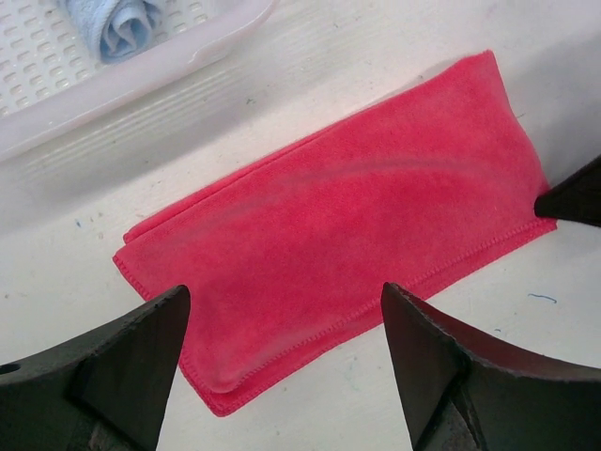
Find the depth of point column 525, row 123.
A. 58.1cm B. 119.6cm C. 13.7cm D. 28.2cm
D

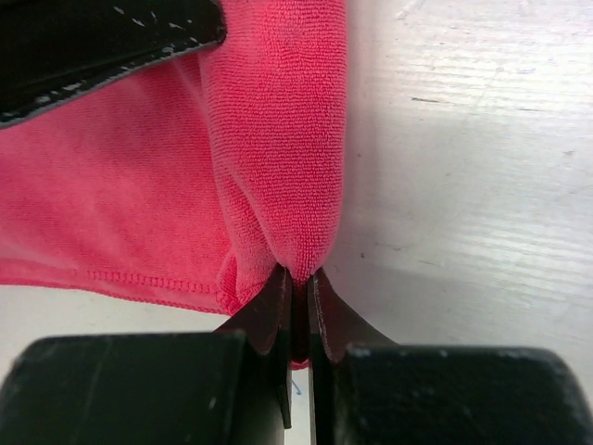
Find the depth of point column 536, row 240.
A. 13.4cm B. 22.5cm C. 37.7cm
A

